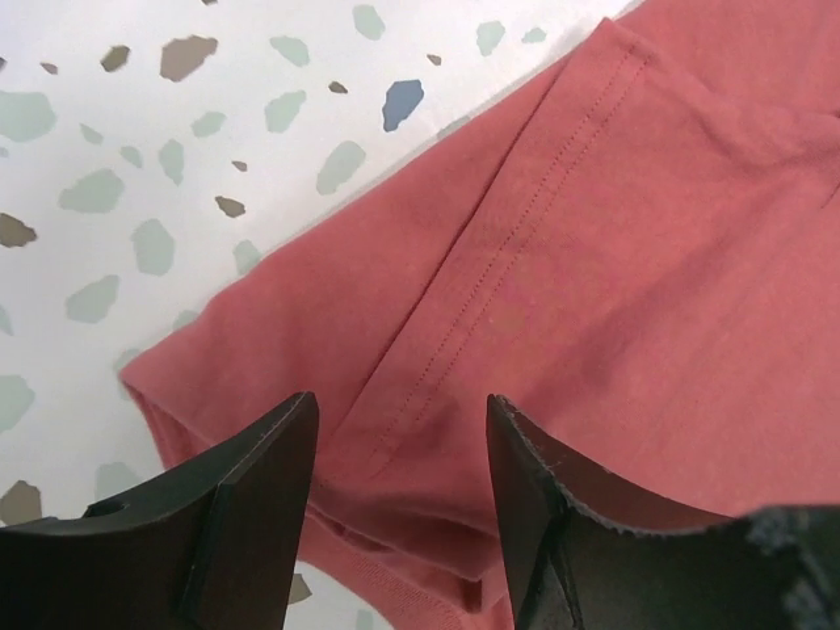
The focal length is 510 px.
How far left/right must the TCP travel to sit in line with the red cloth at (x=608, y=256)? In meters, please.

right by 0.074 m

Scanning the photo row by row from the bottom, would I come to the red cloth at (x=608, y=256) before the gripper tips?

no

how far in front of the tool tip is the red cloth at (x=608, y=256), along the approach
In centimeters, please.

5.9 cm

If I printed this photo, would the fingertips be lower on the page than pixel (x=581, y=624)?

no

